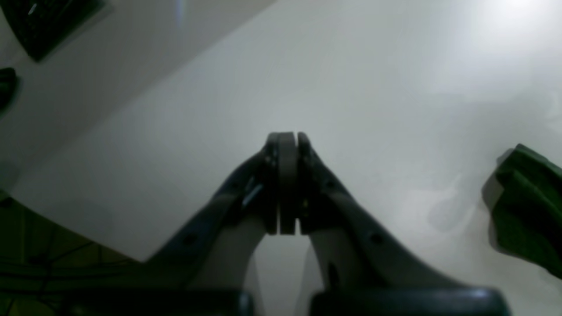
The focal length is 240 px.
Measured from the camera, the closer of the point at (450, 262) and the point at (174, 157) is the point at (450, 262).
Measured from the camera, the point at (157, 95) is 28 cm away.
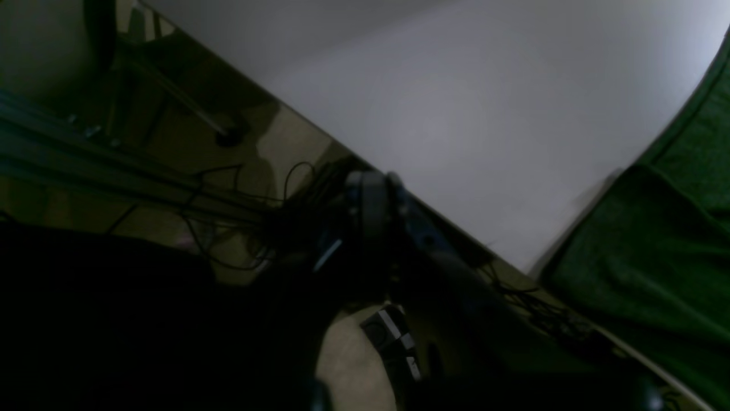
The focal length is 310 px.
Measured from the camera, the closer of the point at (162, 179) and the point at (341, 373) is the point at (162, 179).
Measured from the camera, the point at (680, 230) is 21 cm away.
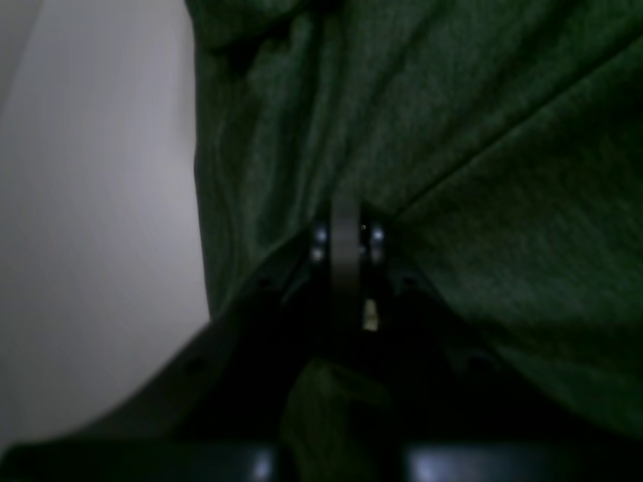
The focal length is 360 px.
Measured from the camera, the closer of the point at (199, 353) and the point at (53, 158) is the point at (199, 353).
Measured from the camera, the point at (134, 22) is 18 cm away.
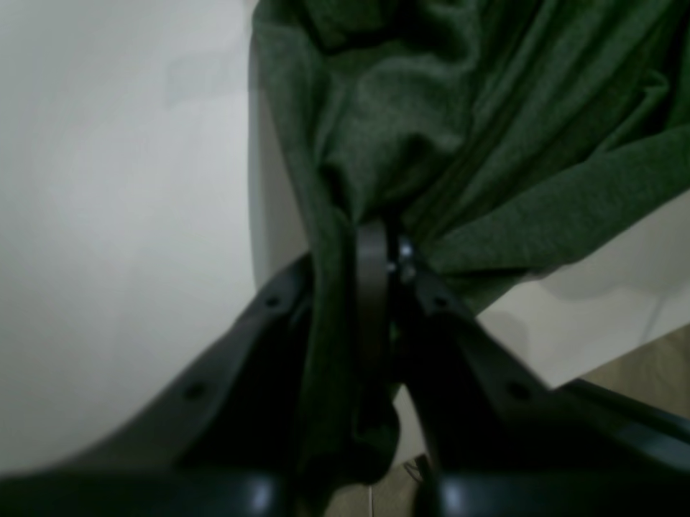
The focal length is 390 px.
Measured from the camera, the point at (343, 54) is 14 cm away.
